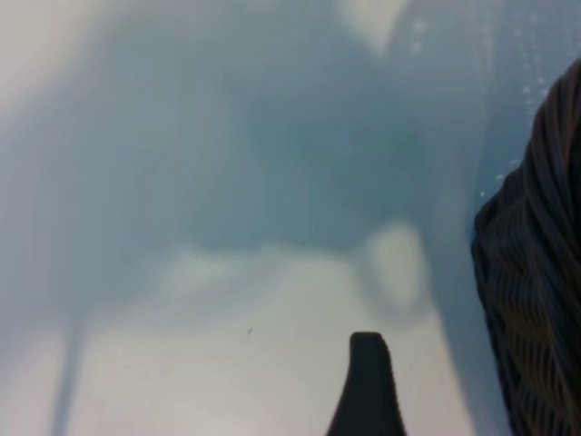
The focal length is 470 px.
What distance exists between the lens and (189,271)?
0.227m

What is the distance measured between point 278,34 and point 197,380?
174mm

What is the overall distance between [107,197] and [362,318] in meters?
0.138

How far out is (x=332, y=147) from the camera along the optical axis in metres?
0.233

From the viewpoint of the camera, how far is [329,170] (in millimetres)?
232

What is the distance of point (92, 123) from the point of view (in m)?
0.231

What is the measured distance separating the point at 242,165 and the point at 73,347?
11.6cm

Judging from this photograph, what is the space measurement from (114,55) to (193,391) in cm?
16.8

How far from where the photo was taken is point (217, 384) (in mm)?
226

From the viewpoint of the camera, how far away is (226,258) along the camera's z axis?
8.99 inches

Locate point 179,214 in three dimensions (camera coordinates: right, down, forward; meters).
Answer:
(-0.057, 0.004, 0.229)

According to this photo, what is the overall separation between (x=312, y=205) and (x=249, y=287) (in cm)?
5.1

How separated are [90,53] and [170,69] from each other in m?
0.040

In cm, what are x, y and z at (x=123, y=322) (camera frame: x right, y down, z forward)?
(-8.2, 5.5, 22.3)

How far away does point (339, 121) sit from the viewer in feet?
0.767

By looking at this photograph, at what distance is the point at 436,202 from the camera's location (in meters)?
0.239

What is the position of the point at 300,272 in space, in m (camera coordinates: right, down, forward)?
(0.002, 0.032, 0.231)

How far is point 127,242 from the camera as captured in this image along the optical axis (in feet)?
0.741
